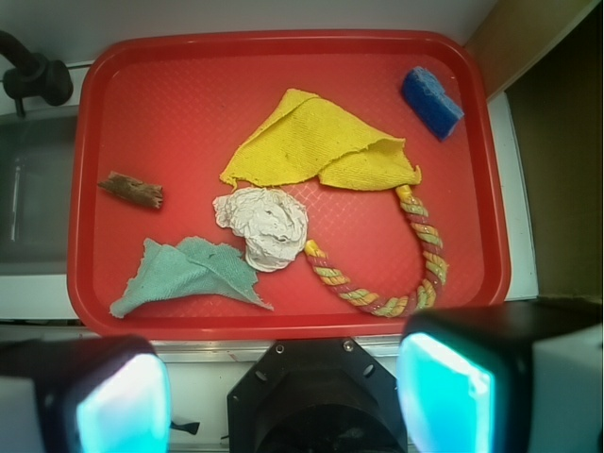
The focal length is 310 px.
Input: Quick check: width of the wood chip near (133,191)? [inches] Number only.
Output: 0.9
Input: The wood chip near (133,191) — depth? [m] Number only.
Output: 0.279
